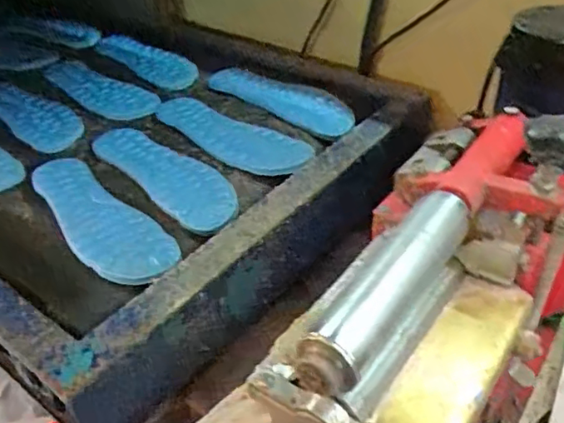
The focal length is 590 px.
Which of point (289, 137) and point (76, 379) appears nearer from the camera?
point (76, 379)

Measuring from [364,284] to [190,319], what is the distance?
0.255 m

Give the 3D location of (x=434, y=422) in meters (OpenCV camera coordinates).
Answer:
(0.085, 0.118, 0.328)

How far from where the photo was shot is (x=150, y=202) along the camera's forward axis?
2.203 feet

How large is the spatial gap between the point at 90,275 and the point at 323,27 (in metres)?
0.567

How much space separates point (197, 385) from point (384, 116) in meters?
0.422

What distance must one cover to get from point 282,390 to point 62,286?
0.324 meters

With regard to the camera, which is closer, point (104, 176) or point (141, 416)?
point (141, 416)

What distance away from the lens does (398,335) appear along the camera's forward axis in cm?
37.5

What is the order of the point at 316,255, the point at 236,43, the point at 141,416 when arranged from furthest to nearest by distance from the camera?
1. the point at 236,43
2. the point at 316,255
3. the point at 141,416

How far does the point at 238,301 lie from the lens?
0.613 metres

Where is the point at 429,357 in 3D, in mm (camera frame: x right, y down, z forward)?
(93, 92, 372)

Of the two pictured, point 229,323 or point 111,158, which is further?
point 111,158

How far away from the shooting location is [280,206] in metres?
0.632

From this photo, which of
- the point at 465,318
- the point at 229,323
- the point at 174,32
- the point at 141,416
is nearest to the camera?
the point at 465,318

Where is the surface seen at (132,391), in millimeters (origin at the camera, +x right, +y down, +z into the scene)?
(-134, 162, 529)

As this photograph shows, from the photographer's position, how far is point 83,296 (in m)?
0.570

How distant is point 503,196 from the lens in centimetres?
42.2

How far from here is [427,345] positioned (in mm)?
379

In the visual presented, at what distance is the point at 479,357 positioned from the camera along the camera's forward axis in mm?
368

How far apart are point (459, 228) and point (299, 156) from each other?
0.346m

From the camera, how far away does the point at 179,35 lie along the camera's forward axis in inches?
41.36

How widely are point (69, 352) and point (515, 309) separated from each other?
0.360 m
